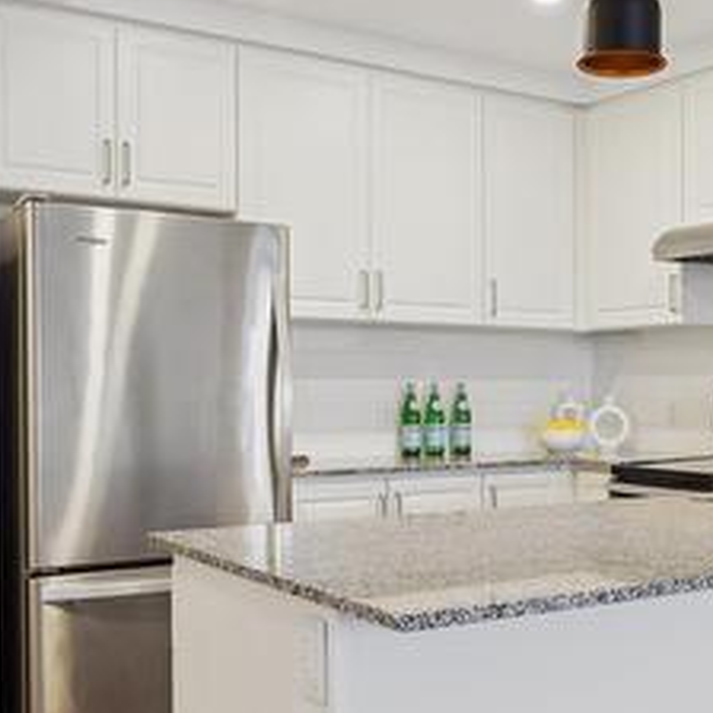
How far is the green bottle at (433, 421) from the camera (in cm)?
451.6
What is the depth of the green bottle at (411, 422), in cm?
446.5
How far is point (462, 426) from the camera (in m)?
4.582
